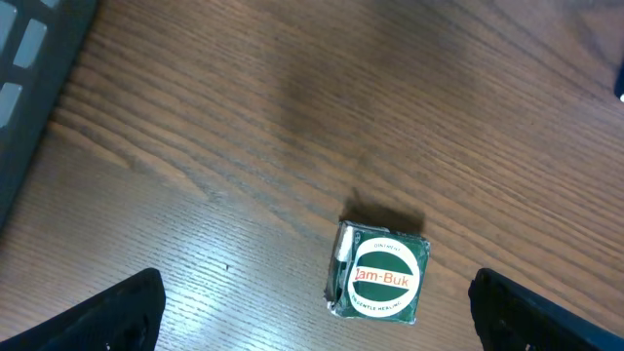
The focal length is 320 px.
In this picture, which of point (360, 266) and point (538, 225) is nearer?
point (360, 266)

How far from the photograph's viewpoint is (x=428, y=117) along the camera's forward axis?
0.798 ft

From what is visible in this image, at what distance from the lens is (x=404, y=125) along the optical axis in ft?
0.795

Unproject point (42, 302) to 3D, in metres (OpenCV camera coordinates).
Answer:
(-0.197, 0.092, 0.227)

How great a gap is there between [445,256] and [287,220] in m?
0.128

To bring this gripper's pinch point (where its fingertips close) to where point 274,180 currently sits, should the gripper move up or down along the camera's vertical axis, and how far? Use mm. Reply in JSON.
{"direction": "up", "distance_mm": 30}

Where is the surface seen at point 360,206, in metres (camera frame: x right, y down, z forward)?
(0.035, 0.023, 0.242)

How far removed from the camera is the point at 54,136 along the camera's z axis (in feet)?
0.730

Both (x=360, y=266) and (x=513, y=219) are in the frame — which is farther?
(x=513, y=219)

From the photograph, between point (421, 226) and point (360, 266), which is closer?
point (360, 266)

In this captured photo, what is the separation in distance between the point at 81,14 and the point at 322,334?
0.934 feet

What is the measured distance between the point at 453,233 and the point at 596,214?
12.4cm

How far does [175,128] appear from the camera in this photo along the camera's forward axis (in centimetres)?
22.9

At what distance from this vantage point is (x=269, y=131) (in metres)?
0.234

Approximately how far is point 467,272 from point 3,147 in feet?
1.086

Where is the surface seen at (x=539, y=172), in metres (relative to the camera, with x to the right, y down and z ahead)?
(0.181, -0.003, 0.253)

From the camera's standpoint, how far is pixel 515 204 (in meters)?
0.252

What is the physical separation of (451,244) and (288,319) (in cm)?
14.1

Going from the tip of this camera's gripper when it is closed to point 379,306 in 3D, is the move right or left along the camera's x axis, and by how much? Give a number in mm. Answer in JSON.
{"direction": "right", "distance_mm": 46}

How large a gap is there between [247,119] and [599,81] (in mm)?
282

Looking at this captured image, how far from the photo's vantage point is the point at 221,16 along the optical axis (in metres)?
0.228

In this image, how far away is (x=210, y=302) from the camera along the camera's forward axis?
0.236m

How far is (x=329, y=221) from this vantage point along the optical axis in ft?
0.791

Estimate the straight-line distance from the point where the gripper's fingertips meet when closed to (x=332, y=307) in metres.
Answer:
0.133

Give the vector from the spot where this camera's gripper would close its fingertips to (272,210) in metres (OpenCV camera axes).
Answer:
(-0.031, -0.008, 0.142)
